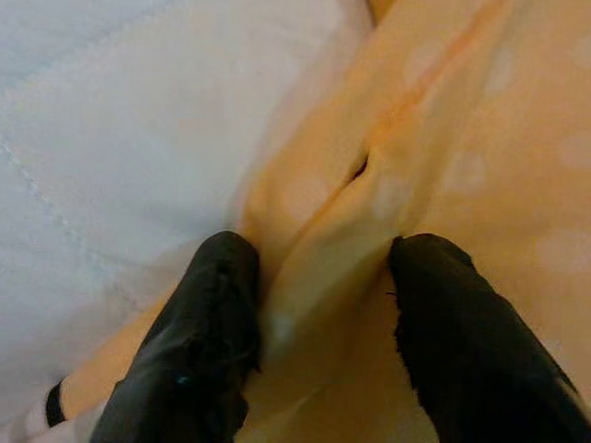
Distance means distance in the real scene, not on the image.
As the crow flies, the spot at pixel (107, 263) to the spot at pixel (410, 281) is 73 mm.
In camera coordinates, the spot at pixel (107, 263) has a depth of 95 mm.
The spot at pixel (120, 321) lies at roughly 97 mm from the camera.
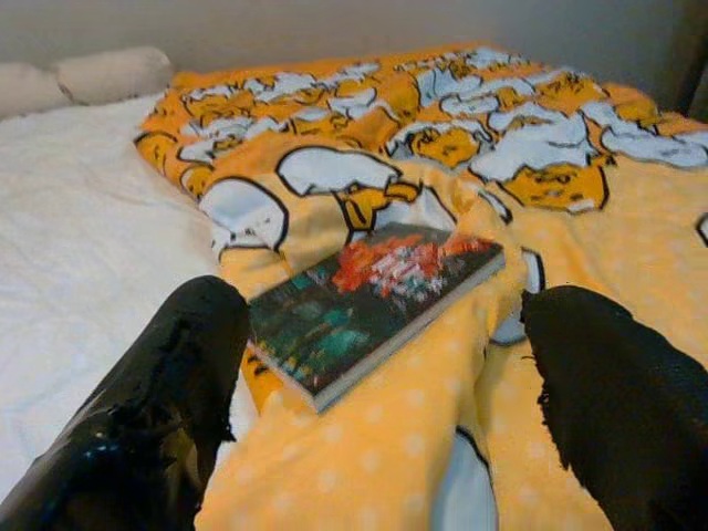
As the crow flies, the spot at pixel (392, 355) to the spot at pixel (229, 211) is 266 mm.
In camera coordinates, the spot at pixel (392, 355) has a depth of 307 mm.
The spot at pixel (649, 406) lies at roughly 66 mm from the camera.
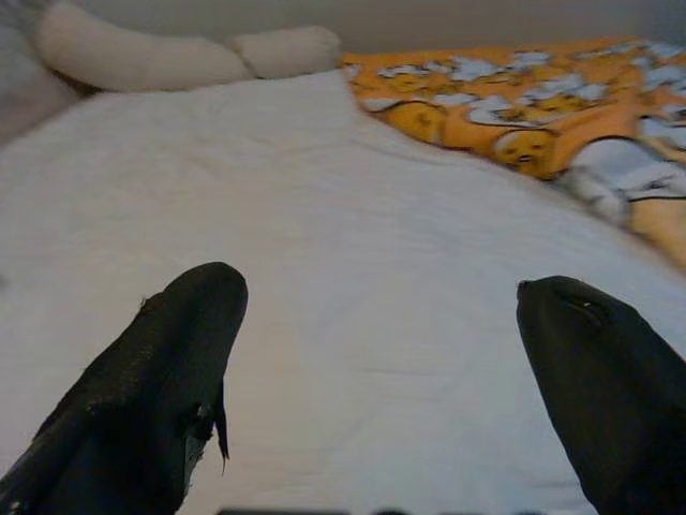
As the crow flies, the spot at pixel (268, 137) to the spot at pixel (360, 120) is 181 mm.
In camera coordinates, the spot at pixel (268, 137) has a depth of 806 mm.
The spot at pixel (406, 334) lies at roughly 383 mm from the camera.
